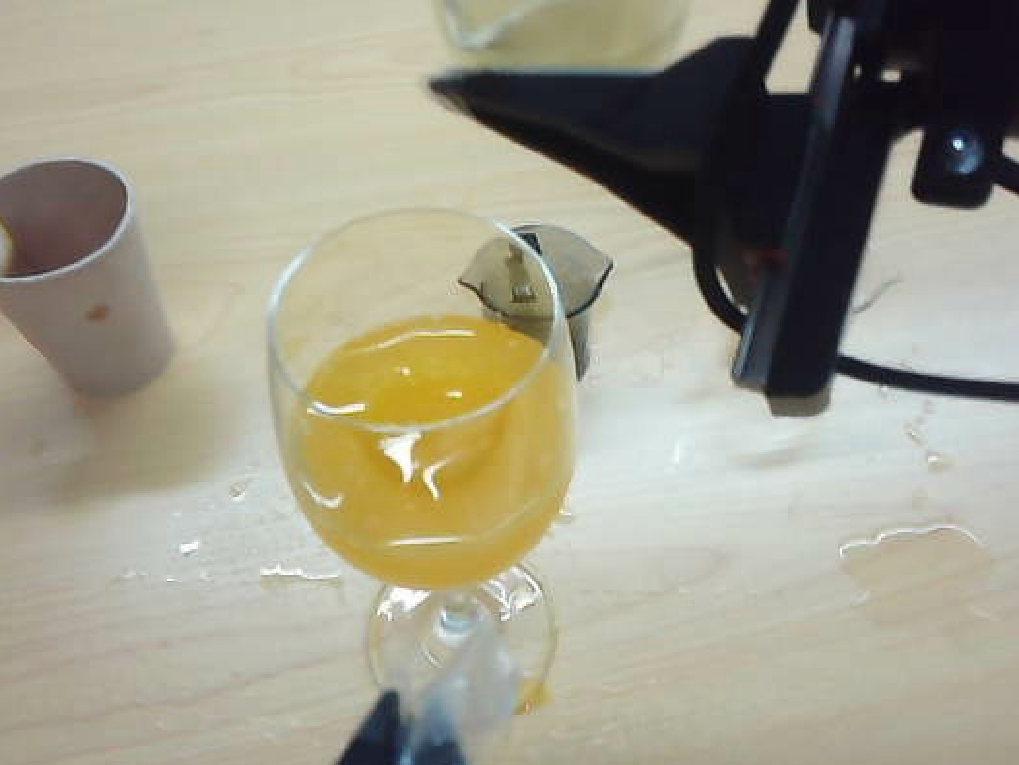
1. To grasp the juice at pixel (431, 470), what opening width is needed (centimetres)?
Around 7.1 cm
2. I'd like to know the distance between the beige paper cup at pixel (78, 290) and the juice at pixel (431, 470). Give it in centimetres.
Around 22.6 cm
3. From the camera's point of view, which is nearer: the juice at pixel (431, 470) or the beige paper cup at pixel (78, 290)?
The juice
